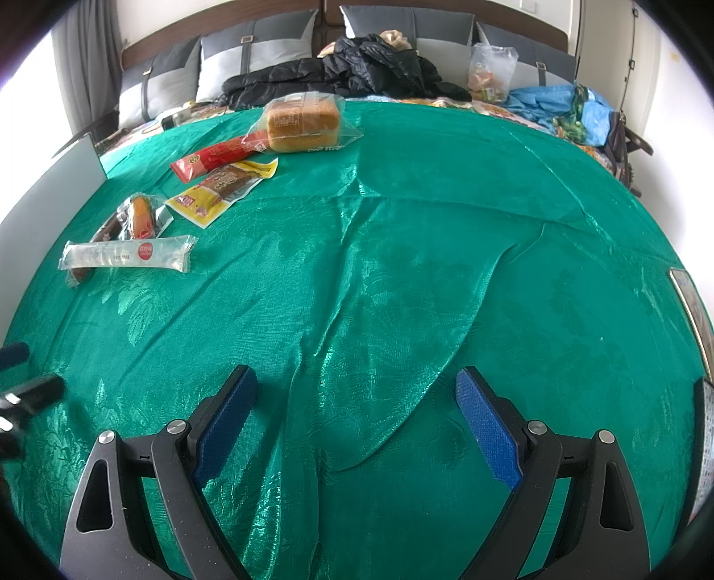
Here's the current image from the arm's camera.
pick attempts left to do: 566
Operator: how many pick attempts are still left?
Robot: 566 pick attempts
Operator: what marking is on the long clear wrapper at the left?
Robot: a round red logo
Operator: Camera distance of the spot at pixel (532,437)? Answer in a sentence.
Robot: Measured from the camera, the spot at pixel (532,437) is 6.1 cm away.
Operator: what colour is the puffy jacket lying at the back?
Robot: the puffy jacket is black.
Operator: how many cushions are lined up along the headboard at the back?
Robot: there are four cushions along the headboard.
